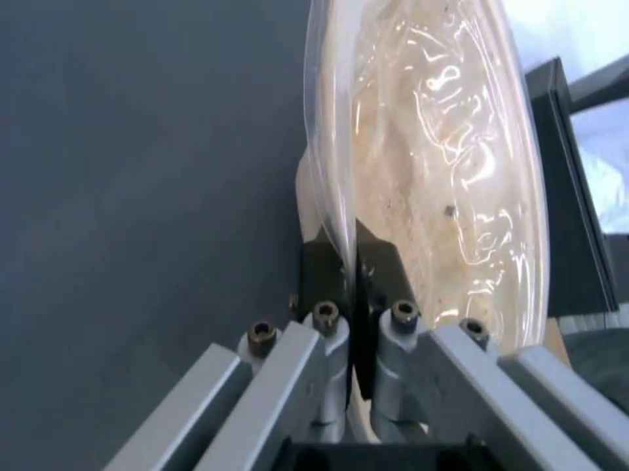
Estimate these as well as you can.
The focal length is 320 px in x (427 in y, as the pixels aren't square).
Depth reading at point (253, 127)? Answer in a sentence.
I'd say 16.4 cm.

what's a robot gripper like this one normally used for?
it's used for grabbing and holding things so they can be moved.

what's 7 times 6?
it's 42

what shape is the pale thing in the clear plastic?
it looks rounded, like a flat disc or oval.

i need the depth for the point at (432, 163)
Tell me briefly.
Somewhere near 17.7 cm.

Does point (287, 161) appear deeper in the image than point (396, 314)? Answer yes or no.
Yes

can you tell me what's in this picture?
a metal gripper with black fingertips is pinching the edge of a shiny clear plastic package with something pale inside, next to a plain dark grey surface.

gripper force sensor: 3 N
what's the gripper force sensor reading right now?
the gripper force sensor reads 3 N.

